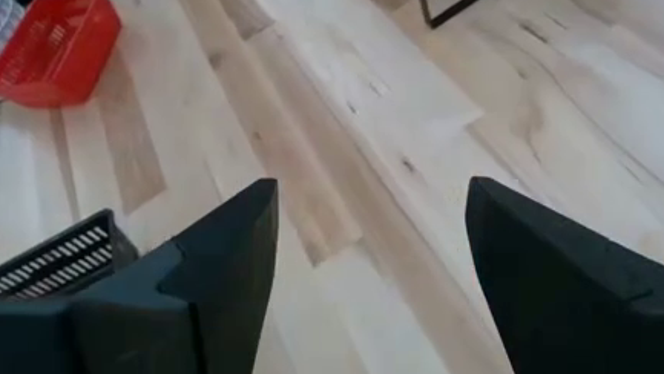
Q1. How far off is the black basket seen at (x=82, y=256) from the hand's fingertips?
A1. 15.2 inches

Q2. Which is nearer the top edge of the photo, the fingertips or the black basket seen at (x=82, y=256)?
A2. the fingertips

